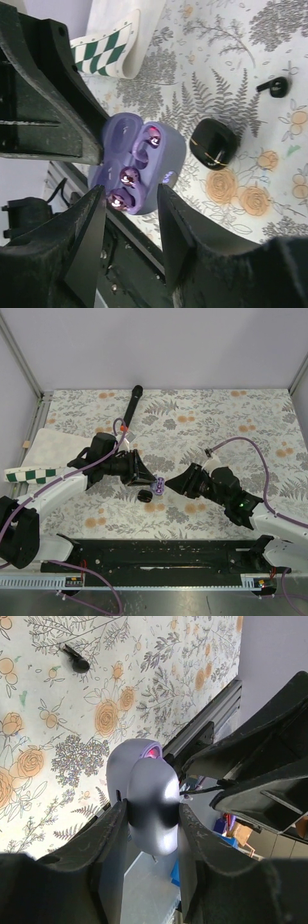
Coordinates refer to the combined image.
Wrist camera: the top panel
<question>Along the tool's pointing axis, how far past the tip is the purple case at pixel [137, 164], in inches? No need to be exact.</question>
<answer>Roughly 1 in</answer>
